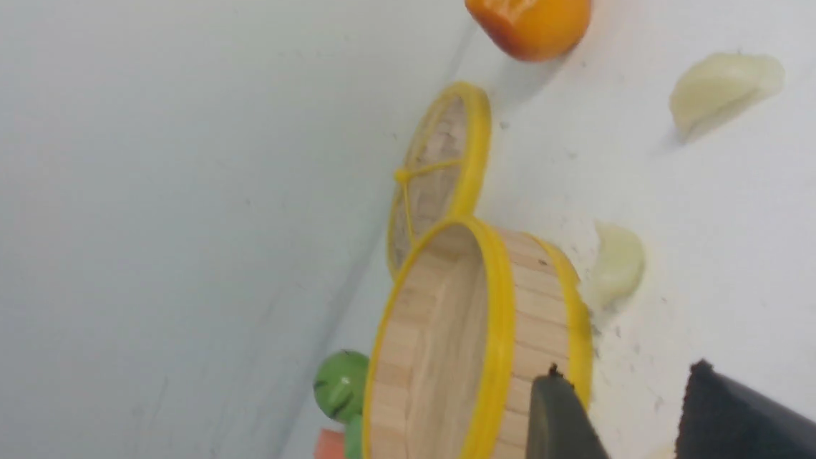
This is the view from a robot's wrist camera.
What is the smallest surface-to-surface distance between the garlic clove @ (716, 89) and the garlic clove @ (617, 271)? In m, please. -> 0.056
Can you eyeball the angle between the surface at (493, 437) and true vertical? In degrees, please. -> 4
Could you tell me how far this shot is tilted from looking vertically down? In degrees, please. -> 72
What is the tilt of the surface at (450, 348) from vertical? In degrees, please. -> 89
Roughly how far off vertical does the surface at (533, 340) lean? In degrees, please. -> 1
